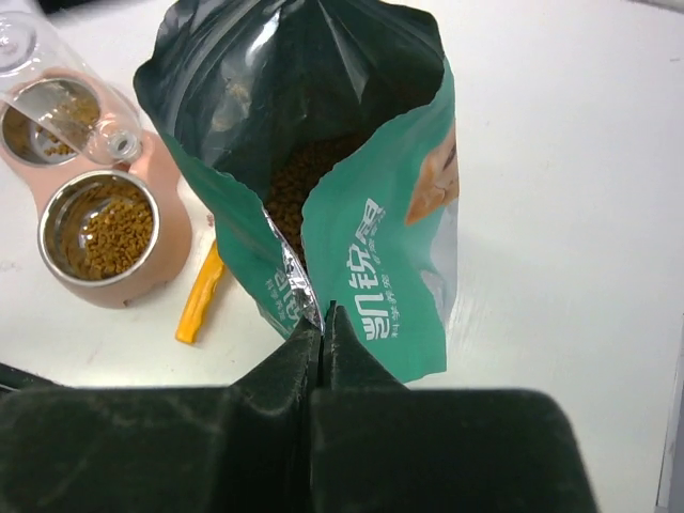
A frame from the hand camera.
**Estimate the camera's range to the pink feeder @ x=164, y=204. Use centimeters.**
47.1 cm.

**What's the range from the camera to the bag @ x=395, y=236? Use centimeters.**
19.8 cm.

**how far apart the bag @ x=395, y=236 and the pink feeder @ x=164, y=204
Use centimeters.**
35.9 cm.

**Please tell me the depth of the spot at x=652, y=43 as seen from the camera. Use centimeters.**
55.4 cm.

